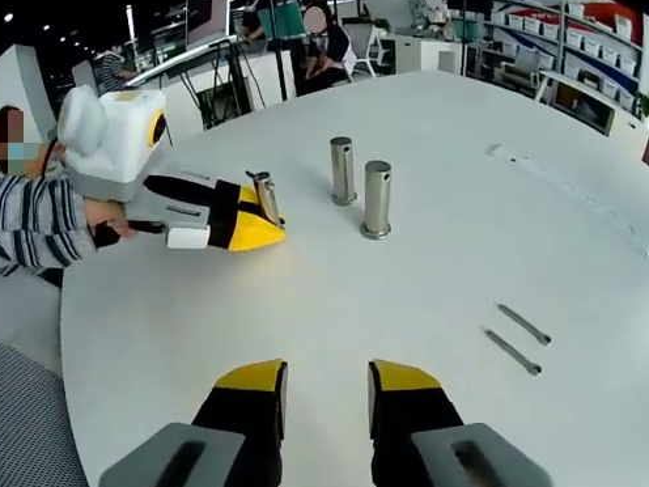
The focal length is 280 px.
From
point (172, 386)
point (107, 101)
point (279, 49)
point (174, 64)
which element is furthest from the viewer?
point (279, 49)

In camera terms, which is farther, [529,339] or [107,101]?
[529,339]

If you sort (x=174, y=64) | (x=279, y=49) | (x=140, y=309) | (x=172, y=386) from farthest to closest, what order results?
(x=279, y=49), (x=174, y=64), (x=140, y=309), (x=172, y=386)

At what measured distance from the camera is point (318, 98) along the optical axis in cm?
55.8

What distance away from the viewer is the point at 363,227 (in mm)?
238

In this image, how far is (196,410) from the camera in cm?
13.8

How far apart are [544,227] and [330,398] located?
0.27 meters

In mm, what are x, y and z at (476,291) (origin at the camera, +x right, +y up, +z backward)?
(116, -36, -185)

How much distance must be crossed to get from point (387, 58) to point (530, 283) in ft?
12.17

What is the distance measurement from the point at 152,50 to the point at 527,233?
15.694ft

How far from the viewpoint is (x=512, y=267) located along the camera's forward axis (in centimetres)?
19.5

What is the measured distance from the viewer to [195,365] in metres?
0.16

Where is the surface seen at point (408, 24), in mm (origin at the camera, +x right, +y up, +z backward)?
(1676, 4181, -3879)

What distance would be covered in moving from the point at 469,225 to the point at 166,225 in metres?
0.25

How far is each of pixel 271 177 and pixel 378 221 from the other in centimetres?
15.8

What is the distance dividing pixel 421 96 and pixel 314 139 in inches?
13.38

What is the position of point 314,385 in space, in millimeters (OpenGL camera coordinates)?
(-5, -85, -150)

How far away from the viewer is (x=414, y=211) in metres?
0.25

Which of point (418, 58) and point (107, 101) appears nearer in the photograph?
point (107, 101)

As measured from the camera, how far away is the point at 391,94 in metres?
0.55

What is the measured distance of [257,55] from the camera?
5.312ft

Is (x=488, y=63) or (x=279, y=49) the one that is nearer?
(x=279, y=49)

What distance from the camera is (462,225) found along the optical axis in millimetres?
235
